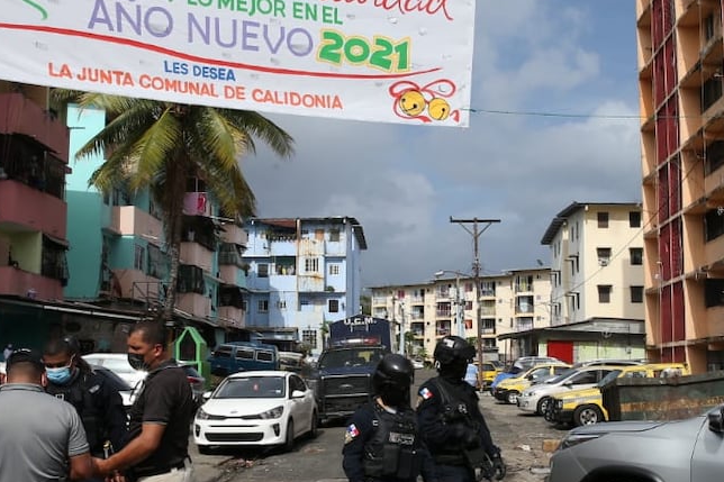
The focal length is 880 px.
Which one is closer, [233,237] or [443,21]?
[443,21]

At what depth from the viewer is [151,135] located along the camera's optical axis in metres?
22.2

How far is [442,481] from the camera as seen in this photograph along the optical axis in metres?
6.07

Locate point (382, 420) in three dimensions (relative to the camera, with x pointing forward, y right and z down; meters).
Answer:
(5.30, 0.13, 1.09)

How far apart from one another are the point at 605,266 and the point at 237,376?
48065 millimetres

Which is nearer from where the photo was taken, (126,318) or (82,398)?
(82,398)

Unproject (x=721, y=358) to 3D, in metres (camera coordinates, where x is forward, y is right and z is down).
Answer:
(32.09, 13.17, 4.34)

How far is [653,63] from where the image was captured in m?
39.9

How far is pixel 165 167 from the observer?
2328 centimetres

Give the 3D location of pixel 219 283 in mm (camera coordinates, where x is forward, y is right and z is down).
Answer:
(58743, -9431, 2868)

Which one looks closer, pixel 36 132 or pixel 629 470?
pixel 629 470

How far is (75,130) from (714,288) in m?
27.6

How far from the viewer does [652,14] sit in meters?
39.6

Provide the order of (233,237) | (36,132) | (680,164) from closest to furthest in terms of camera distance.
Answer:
(36,132)
(680,164)
(233,237)

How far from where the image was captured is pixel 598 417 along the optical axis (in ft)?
67.0

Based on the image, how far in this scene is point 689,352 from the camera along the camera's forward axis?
112 ft

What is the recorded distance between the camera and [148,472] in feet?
15.9

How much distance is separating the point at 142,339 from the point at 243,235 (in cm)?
5776

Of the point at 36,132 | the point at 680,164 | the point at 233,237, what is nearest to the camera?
the point at 36,132

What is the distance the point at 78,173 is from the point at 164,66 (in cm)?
3333

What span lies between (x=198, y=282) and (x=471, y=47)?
4216cm

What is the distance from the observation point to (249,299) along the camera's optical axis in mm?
77530

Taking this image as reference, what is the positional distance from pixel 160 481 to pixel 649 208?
39148 mm
